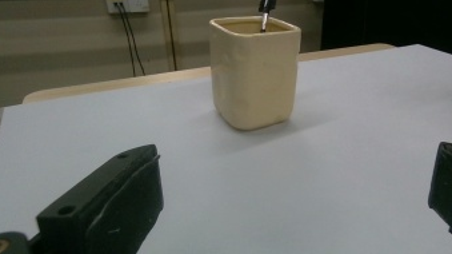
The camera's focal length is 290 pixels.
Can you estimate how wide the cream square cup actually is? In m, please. Somewhere near 0.09 m.
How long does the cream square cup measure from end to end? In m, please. around 0.14 m
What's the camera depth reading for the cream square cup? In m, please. Estimated at 0.29 m.
